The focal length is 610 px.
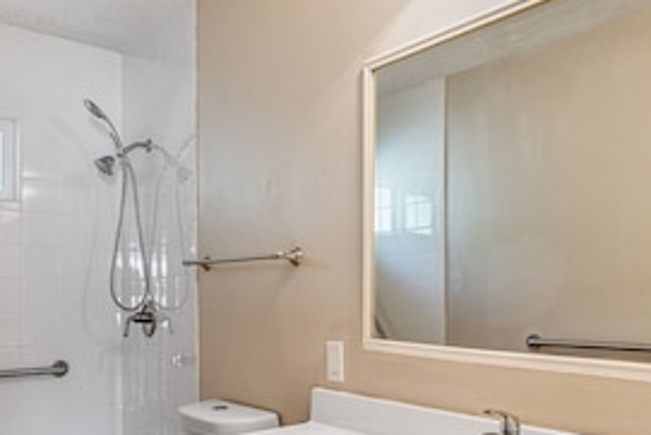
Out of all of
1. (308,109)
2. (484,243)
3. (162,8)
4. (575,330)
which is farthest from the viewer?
(162,8)

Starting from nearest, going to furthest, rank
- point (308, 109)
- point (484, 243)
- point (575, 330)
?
point (575, 330)
point (484, 243)
point (308, 109)

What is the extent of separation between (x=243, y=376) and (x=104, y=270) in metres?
1.21

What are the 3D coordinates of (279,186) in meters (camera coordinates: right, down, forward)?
(-0.12, -0.08, 1.86)

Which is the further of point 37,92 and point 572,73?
point 37,92

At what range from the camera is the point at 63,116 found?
2.84m

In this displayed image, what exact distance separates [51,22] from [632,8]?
2.30 meters

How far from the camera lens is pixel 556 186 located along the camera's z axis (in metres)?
1.21

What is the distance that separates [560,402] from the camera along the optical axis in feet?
3.49

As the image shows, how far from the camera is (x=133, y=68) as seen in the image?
9.48ft

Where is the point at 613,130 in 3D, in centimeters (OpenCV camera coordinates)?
(54, -15, 114)

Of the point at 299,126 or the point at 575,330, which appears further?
the point at 299,126

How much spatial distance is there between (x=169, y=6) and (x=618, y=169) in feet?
6.19

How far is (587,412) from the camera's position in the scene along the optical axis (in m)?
1.02

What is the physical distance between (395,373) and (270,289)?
574mm

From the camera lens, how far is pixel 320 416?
1.55m

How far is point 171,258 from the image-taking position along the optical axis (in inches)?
96.7

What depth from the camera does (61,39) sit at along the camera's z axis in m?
2.85

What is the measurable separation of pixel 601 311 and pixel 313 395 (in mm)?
797

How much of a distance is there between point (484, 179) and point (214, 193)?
109cm

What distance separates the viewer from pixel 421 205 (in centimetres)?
145

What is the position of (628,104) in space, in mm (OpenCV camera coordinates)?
(557, -198, 1122)

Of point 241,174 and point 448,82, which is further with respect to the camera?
point 241,174
